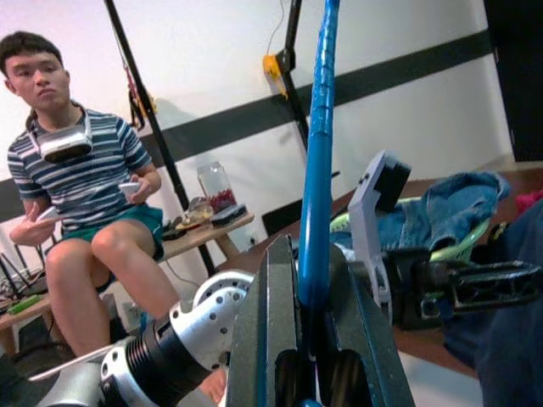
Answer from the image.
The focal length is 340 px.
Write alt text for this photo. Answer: A tilted view past a robot gripper of a seated person in a striped shirt holding white devices.
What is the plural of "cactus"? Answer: Cacti or cactuses
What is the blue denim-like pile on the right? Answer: It looks like clothes heaped in a pale green basket.
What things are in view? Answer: A seated person, a wooden bench, a clear container, a basket of clothes, robot parts and a shiny blue rod-like object are in view.
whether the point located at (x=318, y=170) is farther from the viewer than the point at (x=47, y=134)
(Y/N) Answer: N
